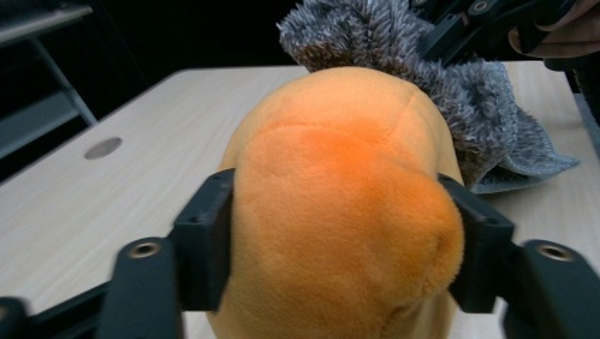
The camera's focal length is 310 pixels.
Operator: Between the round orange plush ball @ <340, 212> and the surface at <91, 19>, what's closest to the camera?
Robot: The round orange plush ball @ <340, 212> is in front.
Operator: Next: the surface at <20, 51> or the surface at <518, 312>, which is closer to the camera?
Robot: The surface at <518, 312> sits closer.
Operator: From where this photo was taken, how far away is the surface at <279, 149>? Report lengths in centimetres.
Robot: 8.1 cm from the camera.
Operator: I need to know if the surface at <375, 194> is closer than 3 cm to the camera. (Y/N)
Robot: N
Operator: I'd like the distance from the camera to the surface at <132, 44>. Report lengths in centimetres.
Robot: 133.9 cm or so.
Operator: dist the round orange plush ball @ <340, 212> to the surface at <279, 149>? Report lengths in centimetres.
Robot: Straight line: 2.4 cm.
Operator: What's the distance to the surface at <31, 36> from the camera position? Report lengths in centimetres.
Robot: 134.0 cm.
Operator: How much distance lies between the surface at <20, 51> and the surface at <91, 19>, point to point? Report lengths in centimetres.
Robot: About 44.0 cm, straight-line.
